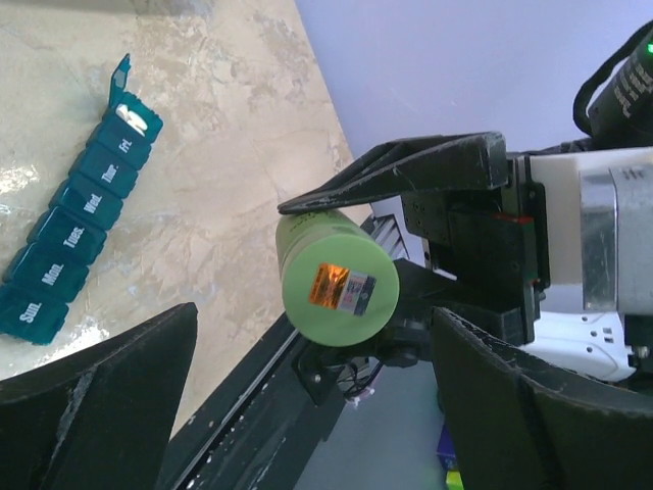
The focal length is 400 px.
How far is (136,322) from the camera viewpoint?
32.0 centimetres

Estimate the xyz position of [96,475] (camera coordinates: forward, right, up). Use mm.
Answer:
(84, -51, -48)

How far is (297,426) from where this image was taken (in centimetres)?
44.9

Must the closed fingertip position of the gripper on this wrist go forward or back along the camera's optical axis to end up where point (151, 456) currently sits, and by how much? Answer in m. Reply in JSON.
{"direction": "back", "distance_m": 0.038}

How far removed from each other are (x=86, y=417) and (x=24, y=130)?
279mm

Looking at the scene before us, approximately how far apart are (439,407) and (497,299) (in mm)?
689

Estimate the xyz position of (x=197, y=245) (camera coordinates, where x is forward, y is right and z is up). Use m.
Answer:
(0.382, -0.131, 0.003)

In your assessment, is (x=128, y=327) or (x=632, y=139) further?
(x=128, y=327)

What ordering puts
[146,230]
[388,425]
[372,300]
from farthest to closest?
[388,425]
[146,230]
[372,300]

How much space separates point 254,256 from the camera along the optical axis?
17.47 inches

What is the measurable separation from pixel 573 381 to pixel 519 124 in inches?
23.71

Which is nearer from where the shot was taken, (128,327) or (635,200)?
(635,200)

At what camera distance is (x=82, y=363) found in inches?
3.46

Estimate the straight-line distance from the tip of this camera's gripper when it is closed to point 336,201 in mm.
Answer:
77

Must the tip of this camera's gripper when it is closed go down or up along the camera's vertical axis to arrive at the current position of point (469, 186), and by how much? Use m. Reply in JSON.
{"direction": "up", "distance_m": 0.050}

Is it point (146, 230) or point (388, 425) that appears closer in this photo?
point (146, 230)

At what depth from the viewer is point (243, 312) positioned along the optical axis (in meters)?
0.418

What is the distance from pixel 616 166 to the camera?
0.429ft

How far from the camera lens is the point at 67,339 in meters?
0.276

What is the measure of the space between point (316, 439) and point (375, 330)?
14.05 inches

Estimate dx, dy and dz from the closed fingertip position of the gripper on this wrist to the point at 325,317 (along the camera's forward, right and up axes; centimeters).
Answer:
(2.1, 0.5, -0.5)

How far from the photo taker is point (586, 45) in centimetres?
51.9

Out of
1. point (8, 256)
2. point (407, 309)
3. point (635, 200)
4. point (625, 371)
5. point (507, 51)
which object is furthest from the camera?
point (507, 51)

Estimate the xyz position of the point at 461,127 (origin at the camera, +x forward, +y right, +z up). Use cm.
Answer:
(62.7, 20.4, 19.2)

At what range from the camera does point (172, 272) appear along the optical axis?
0.355 meters

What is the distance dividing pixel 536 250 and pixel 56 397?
17.5 centimetres

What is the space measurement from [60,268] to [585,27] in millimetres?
641
